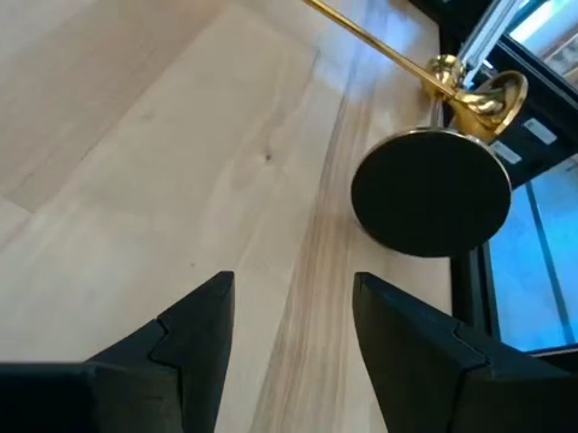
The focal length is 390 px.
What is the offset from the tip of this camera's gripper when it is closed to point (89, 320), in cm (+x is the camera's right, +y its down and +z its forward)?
(-6.2, 1.2, 0.5)

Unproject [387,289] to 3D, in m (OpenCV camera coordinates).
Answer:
(0.023, 0.017, 0.094)

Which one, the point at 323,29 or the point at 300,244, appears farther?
the point at 323,29

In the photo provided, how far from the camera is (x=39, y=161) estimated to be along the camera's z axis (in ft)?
0.427

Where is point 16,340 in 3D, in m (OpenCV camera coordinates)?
(-0.076, 0.035, 0.101)

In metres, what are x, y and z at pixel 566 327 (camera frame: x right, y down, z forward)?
(1.361, 0.550, 2.019)

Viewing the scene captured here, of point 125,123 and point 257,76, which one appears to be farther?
point 257,76

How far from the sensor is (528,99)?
0.492 meters

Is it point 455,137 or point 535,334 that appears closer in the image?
point 455,137

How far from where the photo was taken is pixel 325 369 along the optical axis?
0.151 metres

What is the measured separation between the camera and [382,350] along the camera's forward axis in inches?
3.45

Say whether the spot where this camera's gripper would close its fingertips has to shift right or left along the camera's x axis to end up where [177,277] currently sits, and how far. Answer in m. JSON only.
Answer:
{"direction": "left", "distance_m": 0.041}

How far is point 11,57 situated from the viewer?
14.5cm

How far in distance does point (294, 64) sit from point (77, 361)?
21.4 cm

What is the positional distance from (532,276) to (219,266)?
2359 millimetres

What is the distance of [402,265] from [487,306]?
5.6 centimetres

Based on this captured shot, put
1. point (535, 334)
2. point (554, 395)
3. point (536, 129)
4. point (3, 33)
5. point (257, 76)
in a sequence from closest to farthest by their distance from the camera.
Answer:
1. point (554, 395)
2. point (3, 33)
3. point (257, 76)
4. point (536, 129)
5. point (535, 334)

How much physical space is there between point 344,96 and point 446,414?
0.761 feet

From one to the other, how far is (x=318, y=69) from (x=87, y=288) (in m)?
0.211

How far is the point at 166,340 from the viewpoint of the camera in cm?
6.4

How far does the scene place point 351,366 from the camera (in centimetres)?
15.9

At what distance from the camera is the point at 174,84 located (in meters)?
0.186

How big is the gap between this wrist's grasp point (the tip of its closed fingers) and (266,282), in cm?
4.9

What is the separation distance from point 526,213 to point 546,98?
2276 millimetres

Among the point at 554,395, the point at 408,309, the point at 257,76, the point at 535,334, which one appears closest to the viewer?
the point at 554,395

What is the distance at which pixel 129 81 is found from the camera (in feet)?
0.563

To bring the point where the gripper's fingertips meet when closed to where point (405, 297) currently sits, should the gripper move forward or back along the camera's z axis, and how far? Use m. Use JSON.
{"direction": "back", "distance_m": 0.021}
